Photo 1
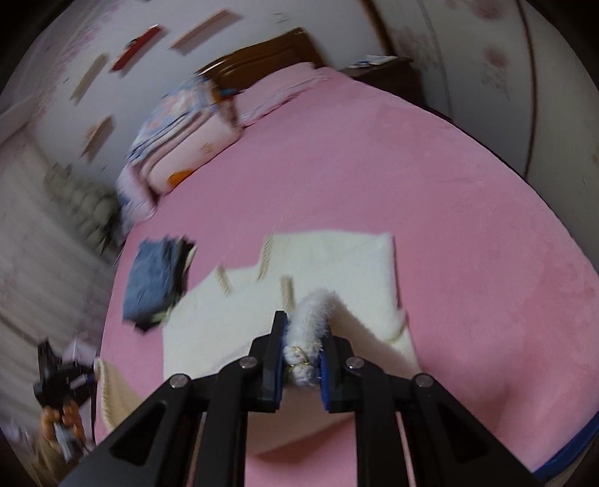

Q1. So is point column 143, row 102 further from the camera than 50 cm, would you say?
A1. Yes.

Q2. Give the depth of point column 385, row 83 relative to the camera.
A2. Approximately 113.0 cm.

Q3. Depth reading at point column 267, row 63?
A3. Approximately 118.7 cm.

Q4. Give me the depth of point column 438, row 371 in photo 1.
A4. Approximately 23.7 cm.

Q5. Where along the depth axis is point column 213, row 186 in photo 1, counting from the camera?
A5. Approximately 96.3 cm.

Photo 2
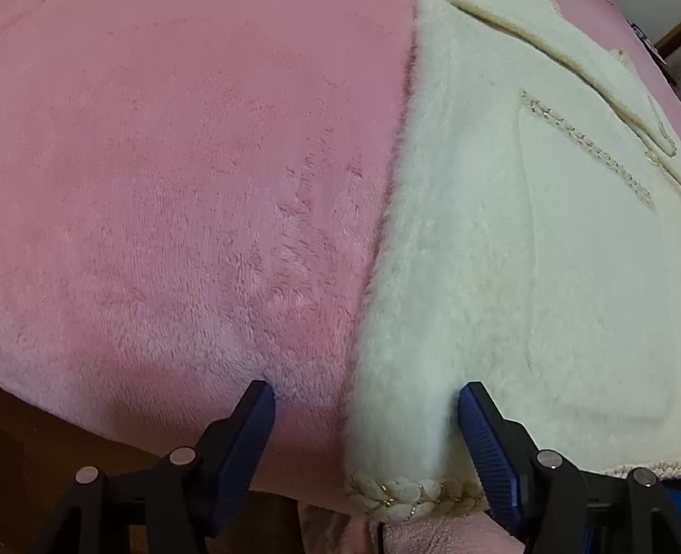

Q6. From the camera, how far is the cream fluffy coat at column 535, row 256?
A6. Approximately 13.8 cm.

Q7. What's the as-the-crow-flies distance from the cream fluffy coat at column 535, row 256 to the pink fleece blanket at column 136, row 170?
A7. Approximately 17.1 cm.

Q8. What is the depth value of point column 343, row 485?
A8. Approximately 10.2 cm.

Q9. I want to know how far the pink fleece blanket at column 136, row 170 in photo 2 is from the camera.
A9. Approximately 11.7 cm.

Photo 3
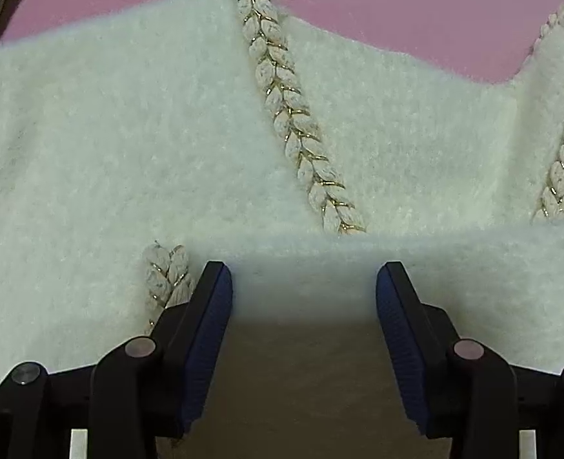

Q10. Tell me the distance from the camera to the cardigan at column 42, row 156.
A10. Approximately 13.0 cm.

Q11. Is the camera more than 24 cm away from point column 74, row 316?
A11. No.

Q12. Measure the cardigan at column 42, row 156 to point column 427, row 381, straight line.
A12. Approximately 14.5 cm.

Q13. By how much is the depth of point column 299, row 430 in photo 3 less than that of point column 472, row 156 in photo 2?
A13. 3.5 cm.

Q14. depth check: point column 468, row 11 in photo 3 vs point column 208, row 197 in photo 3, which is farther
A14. Point column 468, row 11 in photo 3.

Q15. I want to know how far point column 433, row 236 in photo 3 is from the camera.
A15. Approximately 12.2 cm.

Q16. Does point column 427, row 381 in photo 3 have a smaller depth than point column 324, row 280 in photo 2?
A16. Yes.

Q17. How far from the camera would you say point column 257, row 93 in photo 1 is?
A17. Approximately 126.7 cm.

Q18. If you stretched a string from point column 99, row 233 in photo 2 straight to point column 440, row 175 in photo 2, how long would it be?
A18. Approximately 13.5 cm.

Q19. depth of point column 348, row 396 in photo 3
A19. Approximately 10.8 cm.

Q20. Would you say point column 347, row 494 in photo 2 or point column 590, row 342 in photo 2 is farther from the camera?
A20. Point column 590, row 342 in photo 2.

